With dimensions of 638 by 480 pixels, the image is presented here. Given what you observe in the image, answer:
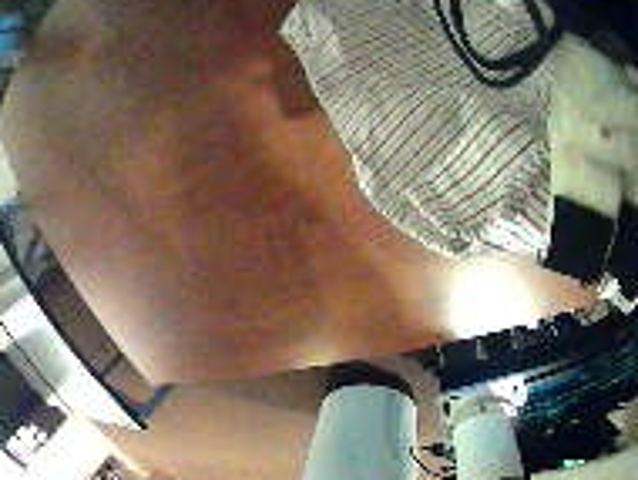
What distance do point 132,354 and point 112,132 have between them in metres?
0.348

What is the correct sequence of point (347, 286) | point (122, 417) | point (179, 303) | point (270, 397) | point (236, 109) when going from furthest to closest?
point (270, 397) → point (122, 417) → point (179, 303) → point (347, 286) → point (236, 109)

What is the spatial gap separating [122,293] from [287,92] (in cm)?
31.7

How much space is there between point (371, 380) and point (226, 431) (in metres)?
1.509

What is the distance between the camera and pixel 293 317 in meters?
0.241

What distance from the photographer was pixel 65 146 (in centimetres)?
21.7

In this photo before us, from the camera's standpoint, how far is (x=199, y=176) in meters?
0.212

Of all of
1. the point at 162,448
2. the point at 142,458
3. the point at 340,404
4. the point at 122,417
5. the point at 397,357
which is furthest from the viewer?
the point at 142,458

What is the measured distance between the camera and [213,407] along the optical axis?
1547 millimetres

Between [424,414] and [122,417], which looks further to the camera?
[424,414]

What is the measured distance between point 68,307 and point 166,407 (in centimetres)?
134.3

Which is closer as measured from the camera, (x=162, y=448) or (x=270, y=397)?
(x=270, y=397)

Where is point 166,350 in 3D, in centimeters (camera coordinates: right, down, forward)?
(-22.3, 15.4, 29.7)

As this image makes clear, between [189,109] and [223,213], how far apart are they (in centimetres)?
9.7

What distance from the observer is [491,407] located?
270 mm

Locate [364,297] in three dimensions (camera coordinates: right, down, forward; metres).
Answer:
(0.041, 0.049, 0.221)

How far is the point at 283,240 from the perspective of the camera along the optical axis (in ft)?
0.716

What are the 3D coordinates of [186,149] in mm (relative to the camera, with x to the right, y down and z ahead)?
(-111, -86, 205)

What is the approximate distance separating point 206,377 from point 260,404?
1.449 m

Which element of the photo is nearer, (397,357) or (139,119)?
(139,119)

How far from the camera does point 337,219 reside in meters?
0.206

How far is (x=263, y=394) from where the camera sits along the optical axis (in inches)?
53.79

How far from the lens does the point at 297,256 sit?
22.1cm
